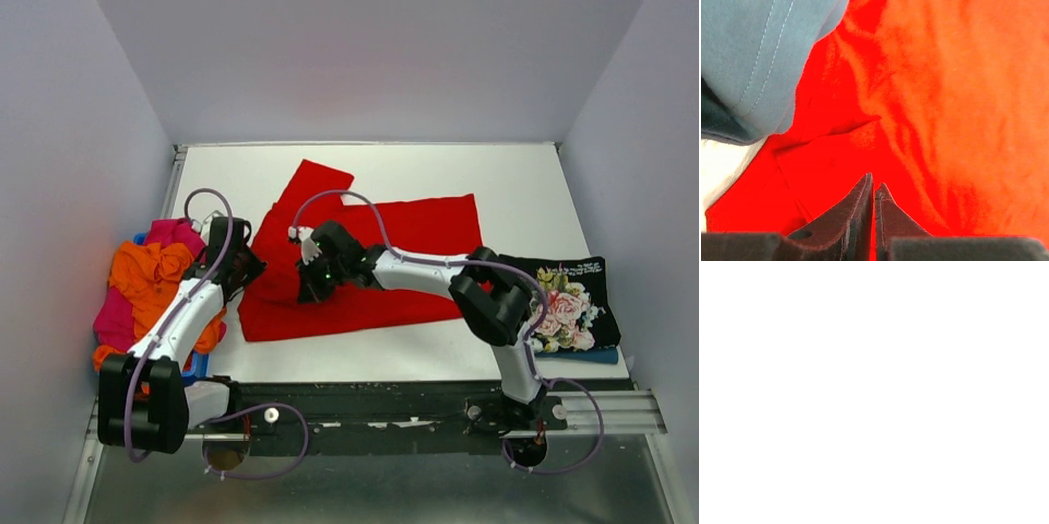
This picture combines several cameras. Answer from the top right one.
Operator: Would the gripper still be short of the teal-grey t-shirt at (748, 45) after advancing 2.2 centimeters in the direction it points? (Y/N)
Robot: N.
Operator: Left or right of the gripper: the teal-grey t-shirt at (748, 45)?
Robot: Left.
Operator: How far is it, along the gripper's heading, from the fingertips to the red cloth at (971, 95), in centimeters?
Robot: 12.0 centimeters.
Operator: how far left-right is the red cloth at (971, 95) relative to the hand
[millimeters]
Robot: Right 88 millimeters.
